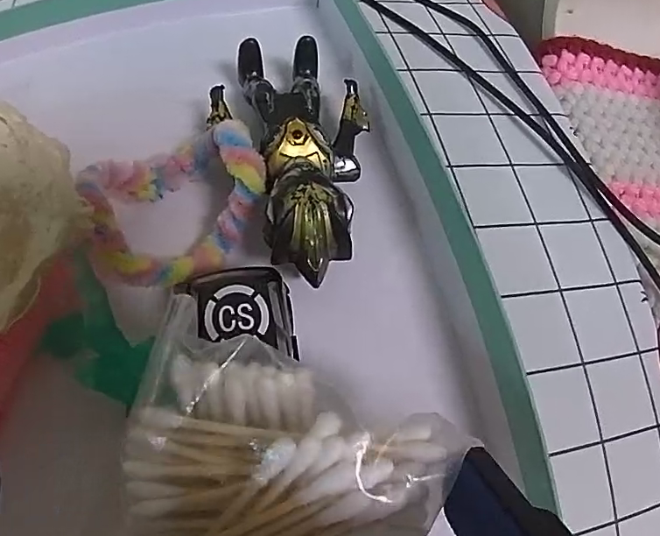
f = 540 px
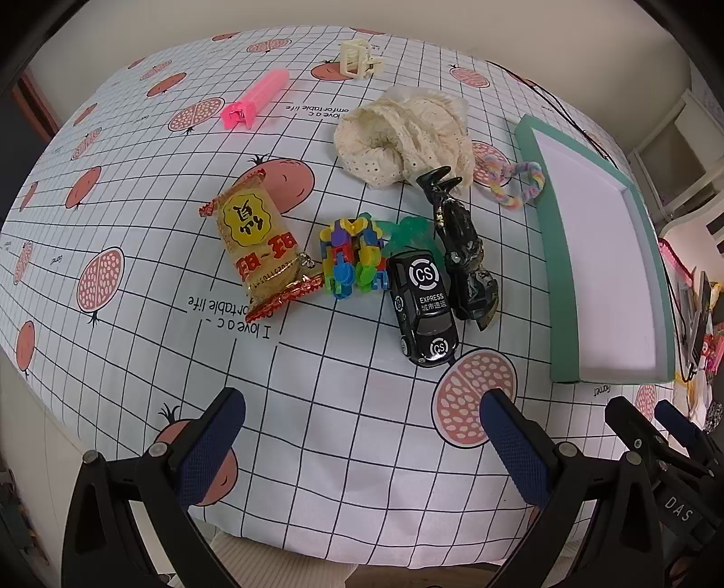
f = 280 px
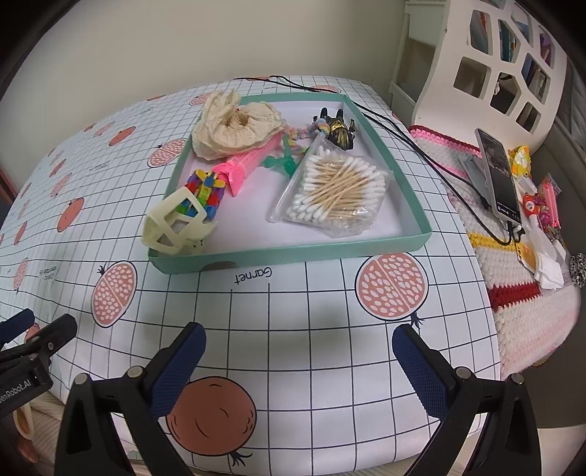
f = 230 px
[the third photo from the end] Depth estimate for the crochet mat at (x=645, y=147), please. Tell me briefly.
The crochet mat at (x=645, y=147) sits 25.1 cm from the camera.

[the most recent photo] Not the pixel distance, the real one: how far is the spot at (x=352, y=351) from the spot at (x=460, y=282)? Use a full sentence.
The segment joining the spot at (x=352, y=351) and the spot at (x=460, y=282) has a length of 13.0 cm.

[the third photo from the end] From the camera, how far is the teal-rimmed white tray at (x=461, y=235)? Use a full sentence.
The camera is separated from the teal-rimmed white tray at (x=461, y=235) by 17.0 cm.

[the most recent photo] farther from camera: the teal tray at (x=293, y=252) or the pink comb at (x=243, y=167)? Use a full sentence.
Of the teal tray at (x=293, y=252) and the pink comb at (x=243, y=167), the camera is farther from the pink comb.

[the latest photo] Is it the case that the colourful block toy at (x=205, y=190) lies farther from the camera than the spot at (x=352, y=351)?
yes

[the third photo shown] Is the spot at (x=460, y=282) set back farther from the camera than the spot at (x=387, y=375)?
yes

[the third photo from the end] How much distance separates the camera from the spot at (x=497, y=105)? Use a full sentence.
The spot at (x=497, y=105) appears at a camera distance of 23.8 cm.

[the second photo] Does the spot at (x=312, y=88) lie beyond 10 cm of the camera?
yes

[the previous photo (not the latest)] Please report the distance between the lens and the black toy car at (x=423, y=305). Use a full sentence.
The camera is separated from the black toy car at (x=423, y=305) by 15.1 cm.

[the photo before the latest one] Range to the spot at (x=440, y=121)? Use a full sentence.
The spot at (x=440, y=121) has a depth from the camera of 17.9 cm.

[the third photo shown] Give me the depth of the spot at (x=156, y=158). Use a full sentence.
Along the camera's viewing axis, the spot at (x=156, y=158) is 25.9 cm out.

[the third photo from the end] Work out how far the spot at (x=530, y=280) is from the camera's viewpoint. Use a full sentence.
The spot at (x=530, y=280) appears at a camera distance of 19.6 cm.

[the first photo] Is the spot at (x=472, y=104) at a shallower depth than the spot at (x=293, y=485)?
no

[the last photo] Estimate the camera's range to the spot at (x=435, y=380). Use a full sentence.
The camera sees the spot at (x=435, y=380) at a depth of 6.2 cm.

